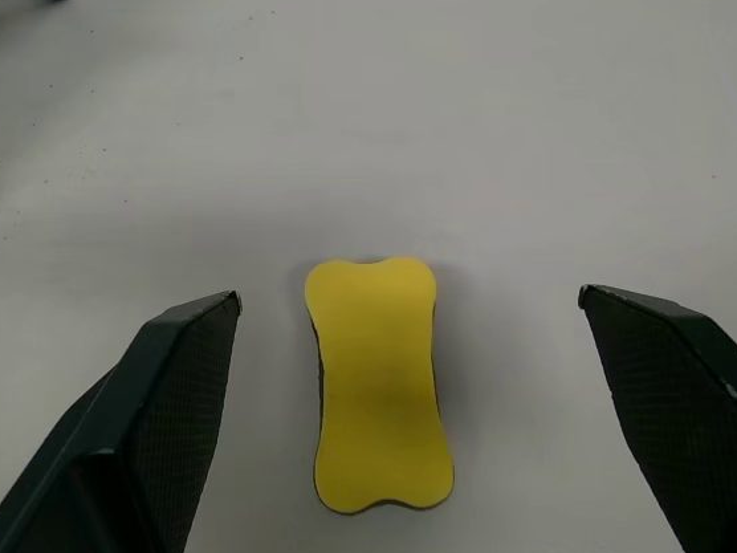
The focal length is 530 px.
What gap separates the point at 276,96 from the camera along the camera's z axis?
8.07 inches

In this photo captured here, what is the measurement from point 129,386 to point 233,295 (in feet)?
0.129

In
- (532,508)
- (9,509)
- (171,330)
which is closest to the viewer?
(9,509)

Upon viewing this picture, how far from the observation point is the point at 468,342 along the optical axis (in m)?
0.159

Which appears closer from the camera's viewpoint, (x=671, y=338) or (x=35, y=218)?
(x=671, y=338)

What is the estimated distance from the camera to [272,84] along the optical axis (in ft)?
0.682

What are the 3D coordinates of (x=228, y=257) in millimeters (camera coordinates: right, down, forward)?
(-47, -6, 173)

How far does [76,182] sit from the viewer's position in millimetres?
182

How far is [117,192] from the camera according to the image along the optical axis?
0.181 m

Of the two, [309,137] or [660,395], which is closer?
[660,395]

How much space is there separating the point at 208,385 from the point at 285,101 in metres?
0.148

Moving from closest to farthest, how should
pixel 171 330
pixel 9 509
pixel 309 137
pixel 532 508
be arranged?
pixel 9 509 → pixel 171 330 → pixel 532 508 → pixel 309 137

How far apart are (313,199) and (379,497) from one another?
0.101 metres

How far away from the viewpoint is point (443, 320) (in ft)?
0.536

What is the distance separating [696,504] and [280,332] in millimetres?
116

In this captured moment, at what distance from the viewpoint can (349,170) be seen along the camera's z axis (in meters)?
0.191

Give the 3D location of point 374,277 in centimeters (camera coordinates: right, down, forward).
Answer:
(0.2, 0.0, 15.5)

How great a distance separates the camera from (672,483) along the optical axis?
77mm

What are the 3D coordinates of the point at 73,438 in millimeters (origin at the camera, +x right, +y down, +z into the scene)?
(-34, 19, 59)

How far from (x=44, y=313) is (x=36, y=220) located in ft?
0.119

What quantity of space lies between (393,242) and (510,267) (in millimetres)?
40

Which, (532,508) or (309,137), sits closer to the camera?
(532,508)

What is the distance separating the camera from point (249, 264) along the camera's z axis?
0.172 m
